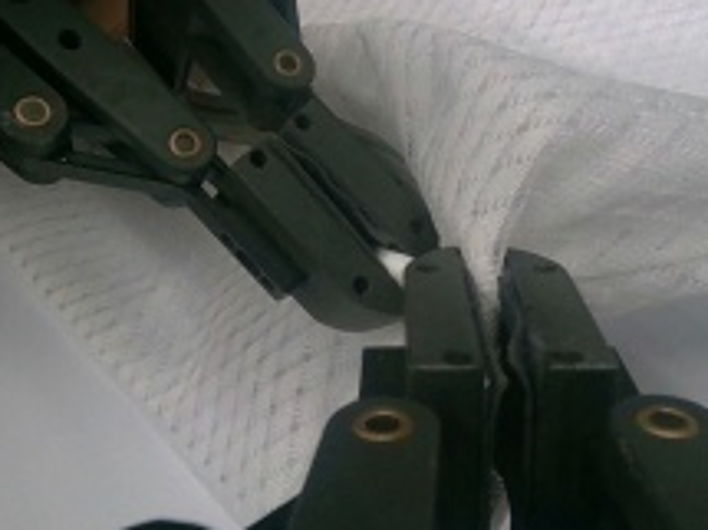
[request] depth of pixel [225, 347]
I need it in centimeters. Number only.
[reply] 18.4
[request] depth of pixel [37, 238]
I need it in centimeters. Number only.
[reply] 22.1
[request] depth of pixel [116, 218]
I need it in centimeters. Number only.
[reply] 21.6
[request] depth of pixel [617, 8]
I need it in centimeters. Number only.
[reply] 20.6
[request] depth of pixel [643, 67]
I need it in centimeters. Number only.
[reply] 19.2
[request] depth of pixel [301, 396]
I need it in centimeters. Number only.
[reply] 17.0
